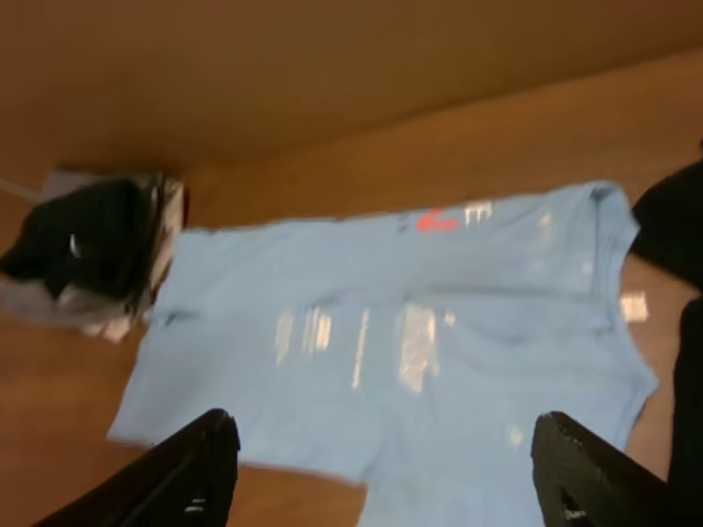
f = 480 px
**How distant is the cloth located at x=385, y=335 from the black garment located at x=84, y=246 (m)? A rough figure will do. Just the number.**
0.50

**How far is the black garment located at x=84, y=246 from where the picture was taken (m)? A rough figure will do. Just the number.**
0.74

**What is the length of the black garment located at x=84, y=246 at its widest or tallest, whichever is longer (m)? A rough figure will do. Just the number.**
0.23

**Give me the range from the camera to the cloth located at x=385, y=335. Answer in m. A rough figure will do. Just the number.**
0.61

